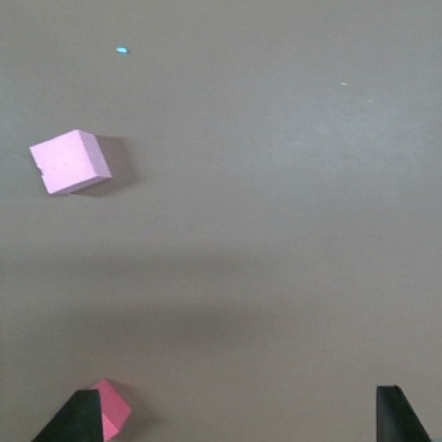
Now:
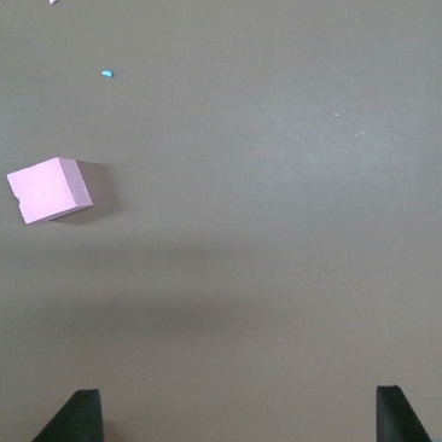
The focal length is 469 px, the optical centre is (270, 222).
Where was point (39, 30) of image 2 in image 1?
[57, 11]
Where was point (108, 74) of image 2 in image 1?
[123, 50]
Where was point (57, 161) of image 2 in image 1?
[77, 133]
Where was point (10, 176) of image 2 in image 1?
[33, 149]
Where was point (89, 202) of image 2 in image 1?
[108, 174]
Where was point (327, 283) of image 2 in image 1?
[339, 249]
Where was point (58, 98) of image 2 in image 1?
[76, 75]
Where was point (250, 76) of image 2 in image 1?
[259, 49]
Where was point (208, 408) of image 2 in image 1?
[225, 373]
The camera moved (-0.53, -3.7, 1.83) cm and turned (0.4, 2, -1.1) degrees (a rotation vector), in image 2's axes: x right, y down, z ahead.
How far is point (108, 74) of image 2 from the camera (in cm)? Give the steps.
In image 1: (123, 50)
Lens distortion: small
Without the rotation = (123, 50) rotated by (-0.4, -2, 1.1) degrees = (109, 49)
Shift in y = 49 - 74 = -25 px
Pixels from centre = 49 - 222 = -173 px
Depth = (focal length * move down - pixels from centre * move ahead) / shift = (469 * (-3.7) - (-173) * 1.83) / (-25) = (-1735.3 - (-316.59)) / (-25) = -1418.71 / (-25) = 56.7 cm
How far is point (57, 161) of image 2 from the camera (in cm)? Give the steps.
In image 1: (77, 133)
Lens distortion: small
Without the rotation = (77, 133) rotated by (-0.4, -2, 1.1) degrees = (60, 131)
Shift in y = 131 - 161 = -30 px
Pixels from centre = 131 - 222 = -91 px
Depth = (focal length * move down - pixels from centre * move ahead) / shift = (469 * (-3.7) - (-91) * 1.83) / (-30) = (-1735.3 - (-166.53)) / (-30) = -1568.77 / (-30) = 52.3 cm
